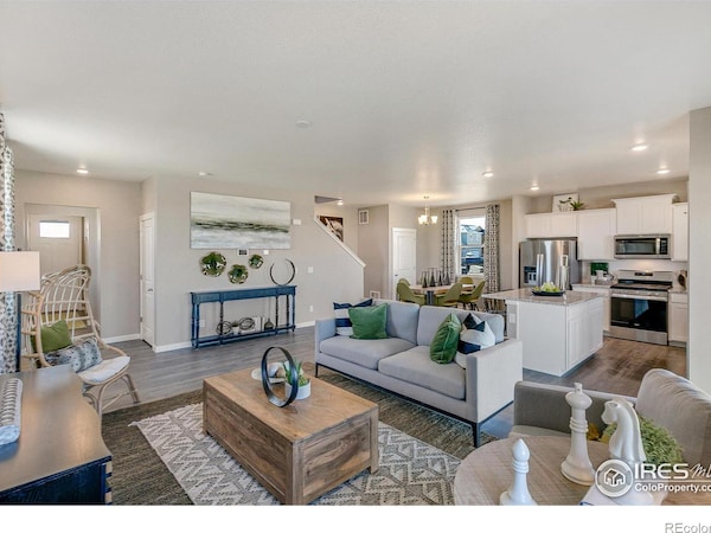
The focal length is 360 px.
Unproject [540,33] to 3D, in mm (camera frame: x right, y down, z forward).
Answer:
(976, -1225, 1897)

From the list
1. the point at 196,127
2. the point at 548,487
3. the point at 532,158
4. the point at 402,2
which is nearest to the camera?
the point at 548,487

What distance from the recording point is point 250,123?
129 inches

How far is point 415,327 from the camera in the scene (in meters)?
3.94

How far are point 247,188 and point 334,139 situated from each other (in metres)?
3.03

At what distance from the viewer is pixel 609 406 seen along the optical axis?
4.06 ft

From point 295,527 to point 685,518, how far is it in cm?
112

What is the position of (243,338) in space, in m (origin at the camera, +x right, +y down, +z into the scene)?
(-1.84, 1.18, 6.00)

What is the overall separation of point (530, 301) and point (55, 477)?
453 cm

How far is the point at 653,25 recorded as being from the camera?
1.82 m

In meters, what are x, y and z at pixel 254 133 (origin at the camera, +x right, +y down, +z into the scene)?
(-0.98, -1.29, 3.53)

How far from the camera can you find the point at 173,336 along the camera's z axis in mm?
5475

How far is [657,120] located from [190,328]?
617cm

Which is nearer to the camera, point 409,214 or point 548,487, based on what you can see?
point 548,487

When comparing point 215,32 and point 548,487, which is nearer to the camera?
point 548,487

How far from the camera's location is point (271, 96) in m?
2.70

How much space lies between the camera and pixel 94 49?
2071 mm

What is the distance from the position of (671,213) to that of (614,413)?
6.05m

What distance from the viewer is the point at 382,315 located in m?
4.08

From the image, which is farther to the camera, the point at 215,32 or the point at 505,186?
the point at 505,186

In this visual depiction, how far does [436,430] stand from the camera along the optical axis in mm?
2929

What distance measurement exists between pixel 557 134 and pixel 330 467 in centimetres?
357

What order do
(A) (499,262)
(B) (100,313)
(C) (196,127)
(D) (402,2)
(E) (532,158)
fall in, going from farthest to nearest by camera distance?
1. (A) (499,262)
2. (B) (100,313)
3. (E) (532,158)
4. (C) (196,127)
5. (D) (402,2)
